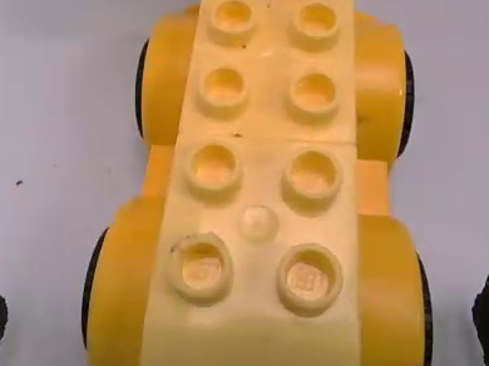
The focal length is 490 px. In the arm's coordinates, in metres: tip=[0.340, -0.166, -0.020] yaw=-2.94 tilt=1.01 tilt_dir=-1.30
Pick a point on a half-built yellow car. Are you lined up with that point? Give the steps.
Half-built yellow car: pixel (385, 298)
Going straight down, the gripper lands at: (237, 298)
Gap right in the picture: about 0.025 m
Gap up in the picture: about -0.004 m
Picture right, in the arm's axes = (cos(yaw), sin(yaw)) = (cos(-2.94), sin(-2.94)) = (-0.980, -0.200)
Picture up, in the arm's axes = (-sin(yaw), cos(yaw)) = (0.200, -0.980)
Move = gap right * picture right + gap up * picture up = 0.025 * (-0.980, -0.200) + (-0.004) * (0.200, -0.980) = (-0.025, -0.001) m
New position = tip + move = (0.340, -0.166) + (-0.025, -0.001) = (0.315, -0.167) m
Length of the move = sqrt((-0.025)^2 + (-0.001)^2) = 0.025 m
Lined up (within 0.02 m)? 0.025 >= 0.02, so no
